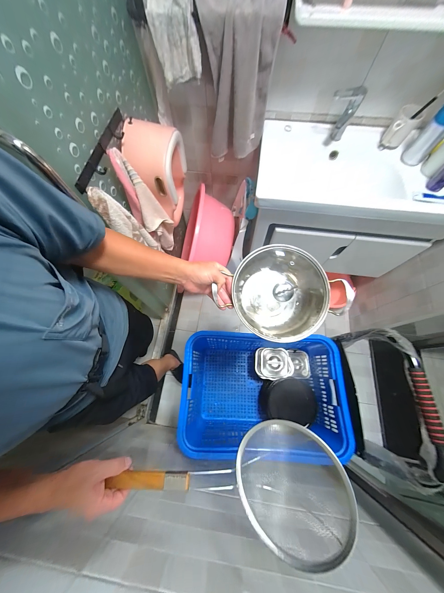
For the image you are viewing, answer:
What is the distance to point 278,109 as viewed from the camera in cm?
80.8

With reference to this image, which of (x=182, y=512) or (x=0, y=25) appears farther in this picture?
(x=182, y=512)

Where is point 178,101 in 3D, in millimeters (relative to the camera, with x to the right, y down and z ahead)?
(-184, -833, 811)

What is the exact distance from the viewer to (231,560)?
0.40 metres

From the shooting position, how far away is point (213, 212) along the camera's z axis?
1.05 metres

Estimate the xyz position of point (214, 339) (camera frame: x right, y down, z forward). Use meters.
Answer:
(-0.036, 0.211, 0.925)

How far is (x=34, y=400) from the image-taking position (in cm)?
24.7

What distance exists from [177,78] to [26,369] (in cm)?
99.6

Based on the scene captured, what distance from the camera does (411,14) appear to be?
0.54 metres

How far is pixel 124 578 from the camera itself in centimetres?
34.0

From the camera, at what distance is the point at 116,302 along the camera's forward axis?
0.53 metres

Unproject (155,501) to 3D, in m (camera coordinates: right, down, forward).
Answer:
(-0.184, 0.568, 0.525)

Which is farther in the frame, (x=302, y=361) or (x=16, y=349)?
(x=302, y=361)

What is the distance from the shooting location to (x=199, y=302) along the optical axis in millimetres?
1425

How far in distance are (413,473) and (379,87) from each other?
1311 millimetres

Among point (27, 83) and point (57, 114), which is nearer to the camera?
point (27, 83)

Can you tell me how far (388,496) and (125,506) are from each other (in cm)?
75.9

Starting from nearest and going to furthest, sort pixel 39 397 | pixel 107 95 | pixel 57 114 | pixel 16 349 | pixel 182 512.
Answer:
pixel 16 349
pixel 39 397
pixel 57 114
pixel 182 512
pixel 107 95

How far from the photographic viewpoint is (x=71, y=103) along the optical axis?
0.48 meters

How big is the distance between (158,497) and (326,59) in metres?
1.52

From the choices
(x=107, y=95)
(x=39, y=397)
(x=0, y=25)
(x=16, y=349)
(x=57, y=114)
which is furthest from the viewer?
(x=107, y=95)

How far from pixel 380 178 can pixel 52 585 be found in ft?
4.86

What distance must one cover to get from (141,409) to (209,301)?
80.6 centimetres
